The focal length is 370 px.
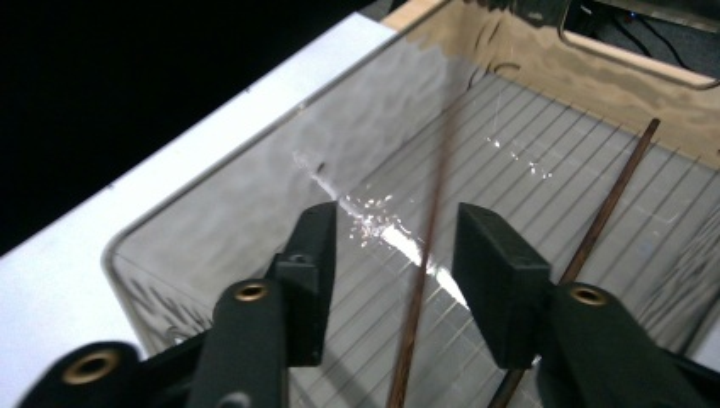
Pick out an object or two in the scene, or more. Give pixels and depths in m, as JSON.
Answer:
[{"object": "thin brown chopstick", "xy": [425, 255], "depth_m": 0.193}]

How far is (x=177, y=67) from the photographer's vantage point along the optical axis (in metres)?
0.391

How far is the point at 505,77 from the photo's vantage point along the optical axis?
25.2 centimetres

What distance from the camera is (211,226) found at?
168 millimetres

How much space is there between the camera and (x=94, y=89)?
0.353 m

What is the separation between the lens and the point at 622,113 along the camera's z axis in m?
0.214

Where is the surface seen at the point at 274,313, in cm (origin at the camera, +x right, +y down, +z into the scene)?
(-1.4, 1.8, 6.1)

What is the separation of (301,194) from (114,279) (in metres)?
0.093

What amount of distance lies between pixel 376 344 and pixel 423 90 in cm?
14.5

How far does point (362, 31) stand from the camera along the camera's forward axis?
31.1 cm

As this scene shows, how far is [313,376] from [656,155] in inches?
8.45

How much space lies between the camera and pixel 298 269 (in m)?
0.070

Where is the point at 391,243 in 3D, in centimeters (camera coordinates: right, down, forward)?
(1.7, 2.2, 20.0)

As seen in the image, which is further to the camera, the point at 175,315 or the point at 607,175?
the point at 607,175

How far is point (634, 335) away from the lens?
0.182 ft

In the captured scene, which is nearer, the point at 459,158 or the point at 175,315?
the point at 175,315

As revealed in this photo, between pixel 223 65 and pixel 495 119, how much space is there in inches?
12.67

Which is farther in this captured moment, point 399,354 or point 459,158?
point 459,158
